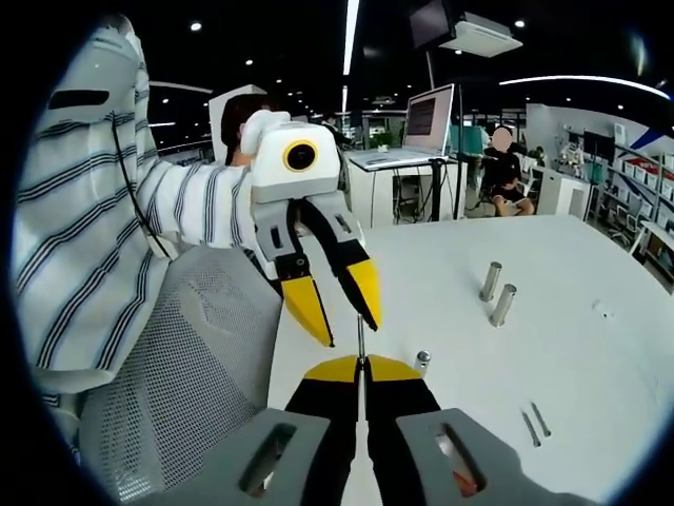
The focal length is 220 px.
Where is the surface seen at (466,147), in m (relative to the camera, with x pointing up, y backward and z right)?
(0.921, -1.517, 0.948)

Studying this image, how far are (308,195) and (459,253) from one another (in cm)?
37.8

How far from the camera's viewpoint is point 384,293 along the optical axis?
1.186ft

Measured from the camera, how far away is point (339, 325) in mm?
309

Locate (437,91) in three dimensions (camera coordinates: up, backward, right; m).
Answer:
(0.547, -0.542, 0.281)

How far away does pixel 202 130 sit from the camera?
363.8 centimetres

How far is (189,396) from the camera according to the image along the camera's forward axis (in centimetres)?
15.6

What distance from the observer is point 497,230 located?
533mm

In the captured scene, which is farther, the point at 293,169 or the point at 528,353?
the point at 528,353

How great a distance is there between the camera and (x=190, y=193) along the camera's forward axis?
223mm

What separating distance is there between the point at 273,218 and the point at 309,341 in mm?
185

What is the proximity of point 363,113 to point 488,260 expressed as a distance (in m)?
5.210

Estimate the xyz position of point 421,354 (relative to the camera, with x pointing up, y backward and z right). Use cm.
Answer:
(-8.7, -18.2, 6.3)

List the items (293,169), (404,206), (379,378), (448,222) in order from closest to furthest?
(379,378) < (293,169) < (448,222) < (404,206)

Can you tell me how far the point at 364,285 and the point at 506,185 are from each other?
88.55 inches

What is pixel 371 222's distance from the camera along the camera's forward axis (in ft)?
7.112

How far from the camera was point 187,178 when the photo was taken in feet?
0.730

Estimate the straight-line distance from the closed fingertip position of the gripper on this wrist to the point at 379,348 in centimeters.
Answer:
15.4

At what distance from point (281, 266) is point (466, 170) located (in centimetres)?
224.1

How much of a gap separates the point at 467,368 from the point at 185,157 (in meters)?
5.960

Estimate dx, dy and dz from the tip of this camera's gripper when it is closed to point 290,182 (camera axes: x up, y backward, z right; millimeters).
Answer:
(123, -45, -54)

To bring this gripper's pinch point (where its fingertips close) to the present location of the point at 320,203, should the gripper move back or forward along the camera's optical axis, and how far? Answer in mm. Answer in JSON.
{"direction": "forward", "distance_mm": 65}

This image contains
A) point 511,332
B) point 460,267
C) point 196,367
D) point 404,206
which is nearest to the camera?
point 196,367

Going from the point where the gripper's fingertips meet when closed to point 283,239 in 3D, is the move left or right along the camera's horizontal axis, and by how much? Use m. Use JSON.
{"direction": "left", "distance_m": 0.054}

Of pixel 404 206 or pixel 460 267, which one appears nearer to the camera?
pixel 460 267

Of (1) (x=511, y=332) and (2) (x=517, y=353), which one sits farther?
(1) (x=511, y=332)

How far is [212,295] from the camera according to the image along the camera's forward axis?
253 mm
